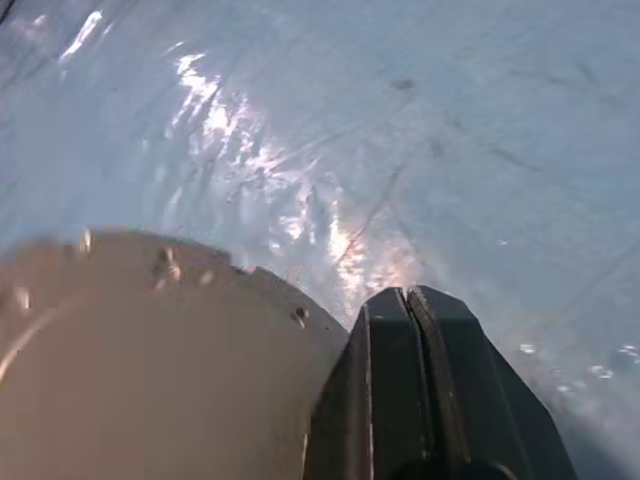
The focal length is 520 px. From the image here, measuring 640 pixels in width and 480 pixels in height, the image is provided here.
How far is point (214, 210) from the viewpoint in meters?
0.247

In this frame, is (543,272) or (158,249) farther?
(543,272)

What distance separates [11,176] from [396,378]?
1.397 feet

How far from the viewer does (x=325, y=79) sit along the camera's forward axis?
0.835 feet

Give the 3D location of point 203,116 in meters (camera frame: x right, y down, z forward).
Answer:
(-0.065, -0.070, 0.296)

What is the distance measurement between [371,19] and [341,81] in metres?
0.042

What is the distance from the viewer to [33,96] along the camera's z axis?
477 millimetres

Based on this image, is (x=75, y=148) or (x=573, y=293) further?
(x=75, y=148)

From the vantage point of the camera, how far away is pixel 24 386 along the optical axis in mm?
73

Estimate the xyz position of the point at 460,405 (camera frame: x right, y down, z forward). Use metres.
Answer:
(0.017, 0.020, 0.062)

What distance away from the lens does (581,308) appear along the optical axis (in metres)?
0.137

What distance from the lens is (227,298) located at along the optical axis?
0.093 meters

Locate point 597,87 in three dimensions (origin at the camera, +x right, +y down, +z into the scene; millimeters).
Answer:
(95, -52, 171)

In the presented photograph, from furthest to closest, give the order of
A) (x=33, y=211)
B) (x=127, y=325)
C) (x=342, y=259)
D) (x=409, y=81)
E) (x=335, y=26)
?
(x=33, y=211) → (x=335, y=26) → (x=409, y=81) → (x=342, y=259) → (x=127, y=325)

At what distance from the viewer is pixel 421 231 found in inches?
7.06

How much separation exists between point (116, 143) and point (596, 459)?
12.36 inches

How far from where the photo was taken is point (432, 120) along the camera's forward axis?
0.204 metres

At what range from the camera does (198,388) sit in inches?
3.13

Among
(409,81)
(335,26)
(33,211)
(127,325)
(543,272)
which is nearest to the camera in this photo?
(127,325)

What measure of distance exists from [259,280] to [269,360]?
19 mm

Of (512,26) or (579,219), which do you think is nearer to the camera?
(579,219)

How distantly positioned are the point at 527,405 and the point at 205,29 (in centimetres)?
34.8

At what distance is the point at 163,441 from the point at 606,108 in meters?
0.165
